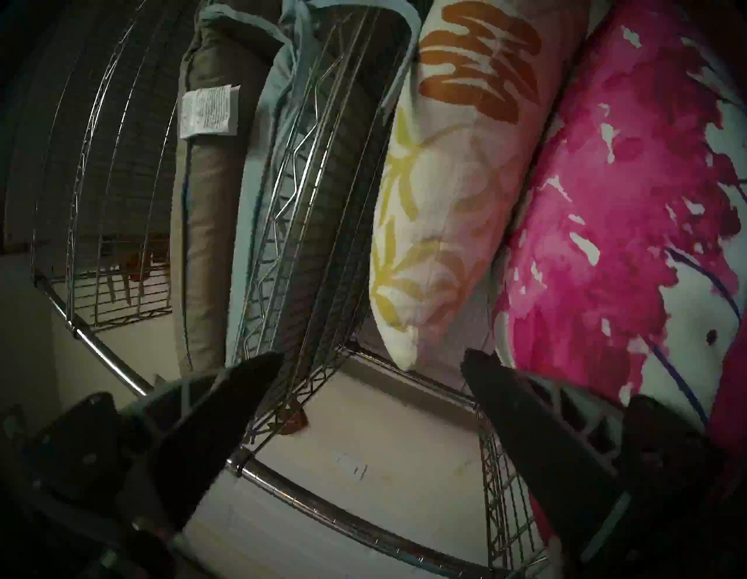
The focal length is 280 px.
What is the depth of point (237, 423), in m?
0.085
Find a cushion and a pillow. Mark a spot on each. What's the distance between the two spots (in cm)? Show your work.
Cushion: pixel (621, 302), depth ≈ 8.4 cm
Pillow: pixel (478, 95), depth ≈ 11.9 cm
Gap in the image plane ≈ 9.9 cm
Depth gap = 11.9 − 8.4 = 3.5 cm
Total distance = √(gap in the image plane² + depth gap²) = √(9.9² + 3.5²) = 10.5 cm
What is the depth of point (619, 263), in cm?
8.8
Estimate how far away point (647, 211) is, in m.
0.083
